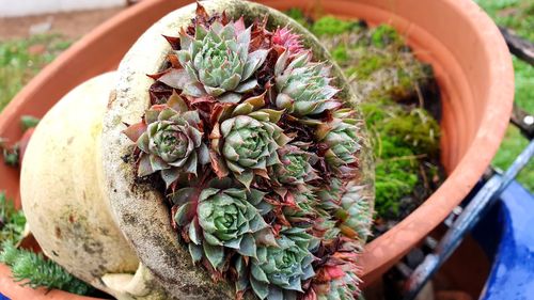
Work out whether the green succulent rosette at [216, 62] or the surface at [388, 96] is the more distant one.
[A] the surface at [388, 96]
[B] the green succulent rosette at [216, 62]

A

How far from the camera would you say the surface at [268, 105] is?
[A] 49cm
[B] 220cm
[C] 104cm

A

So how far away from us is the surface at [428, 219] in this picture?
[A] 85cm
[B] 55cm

B

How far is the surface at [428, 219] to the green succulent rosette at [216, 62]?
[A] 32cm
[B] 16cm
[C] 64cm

B

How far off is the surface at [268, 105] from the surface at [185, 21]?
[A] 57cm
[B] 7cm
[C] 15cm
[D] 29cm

B

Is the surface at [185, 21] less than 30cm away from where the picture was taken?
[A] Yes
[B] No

B

